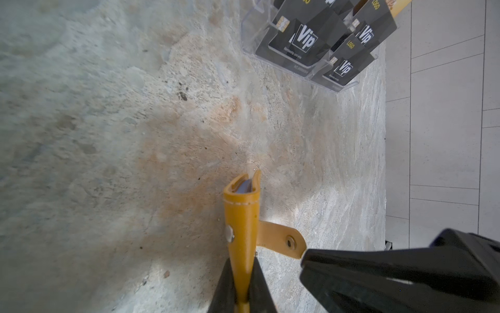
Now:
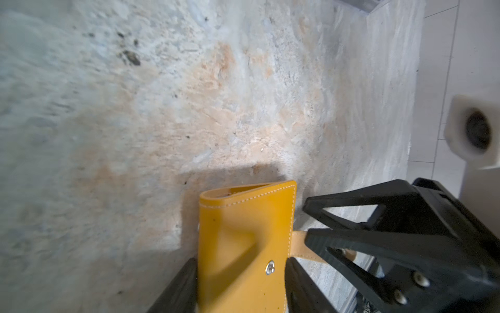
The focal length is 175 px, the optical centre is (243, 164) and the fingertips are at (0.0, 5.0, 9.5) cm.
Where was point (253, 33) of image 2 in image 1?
[254, 93]
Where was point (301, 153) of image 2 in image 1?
[284, 180]
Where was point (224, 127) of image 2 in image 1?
[230, 147]
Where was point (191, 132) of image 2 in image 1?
[208, 145]
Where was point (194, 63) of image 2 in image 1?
[216, 104]
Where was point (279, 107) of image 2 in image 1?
[269, 142]
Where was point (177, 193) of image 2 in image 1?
[192, 184]
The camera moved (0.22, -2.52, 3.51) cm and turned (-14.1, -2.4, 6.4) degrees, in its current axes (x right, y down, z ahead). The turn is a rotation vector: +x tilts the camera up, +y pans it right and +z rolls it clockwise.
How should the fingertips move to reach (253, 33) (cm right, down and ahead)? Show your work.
Match in image 1: (254, 93)
Lens distortion: small
Without the rotation = (254, 93) rotated by (14.1, 2.4, -6.4) degrees = (252, 34)
Parallax in x = 252 - 253 = -1 px, too small to triangulate
Depth by eye ~ 9.8 cm
Right of the camera ~ 0.6 cm
Down from the camera ~ -6.9 cm
From the fingertips = (right, down, depth) - fingertips = (0.6, -6.9, 9.8) - (0.0, 5.0, 9.5) = (0.6, -11.9, 0.3) cm
Between the fingers? no
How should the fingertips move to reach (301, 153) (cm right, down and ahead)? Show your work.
Match in image 1: (284, 180)
Lens distortion: small, but non-square pixels can throw off triangulation
Depth by eye ~ 14.2 cm
Right of the camera = (x - centre x) * depth / focal length = (301 - 243) * 14.2 / 175 = 4.7 cm
Down from the camera = (y - centre y) * depth / focal length = (153 - 164) * 14.2 / 175 = -0.9 cm
From the fingertips = (right, down, depth) - fingertips = (4.7, -0.9, 14.2) - (0.0, 5.0, 9.5) = (4.7, -5.9, 4.7) cm
Between the fingers? no
